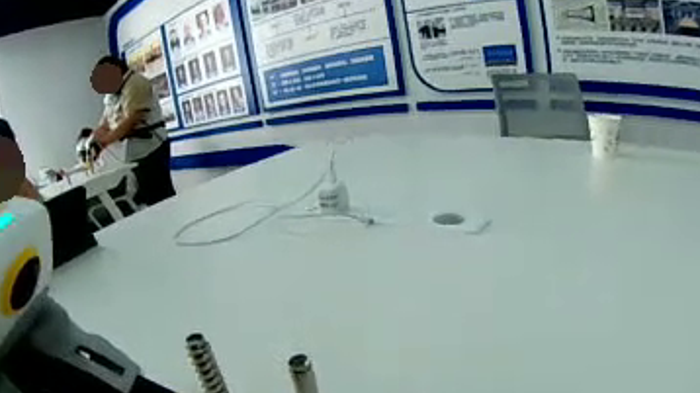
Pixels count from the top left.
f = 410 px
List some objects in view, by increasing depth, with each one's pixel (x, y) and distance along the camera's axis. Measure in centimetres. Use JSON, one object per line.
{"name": "white power adapter", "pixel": [333, 196], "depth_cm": 55.7}
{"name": "paper cup", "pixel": [603, 128], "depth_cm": 64.7}
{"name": "gray mesh chair", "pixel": [544, 106], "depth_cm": 160.3}

